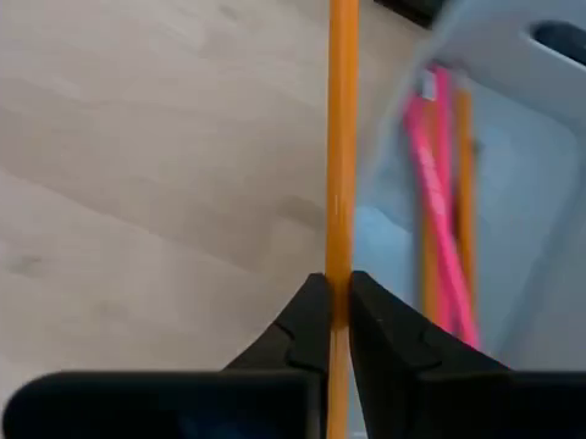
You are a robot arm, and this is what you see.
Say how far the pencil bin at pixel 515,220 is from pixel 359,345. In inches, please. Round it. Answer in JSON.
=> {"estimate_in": 7}
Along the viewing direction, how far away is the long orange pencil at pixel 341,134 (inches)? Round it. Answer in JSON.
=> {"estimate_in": 4}
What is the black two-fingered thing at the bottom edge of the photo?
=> a gripper
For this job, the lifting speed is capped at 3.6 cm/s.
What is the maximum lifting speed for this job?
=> 3.6 cm/s
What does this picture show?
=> A black gripper holds a long orange stick, like a pencil, over a wooden surface beside a pale bin containing pink and orange sticks.
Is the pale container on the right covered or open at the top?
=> open at the top
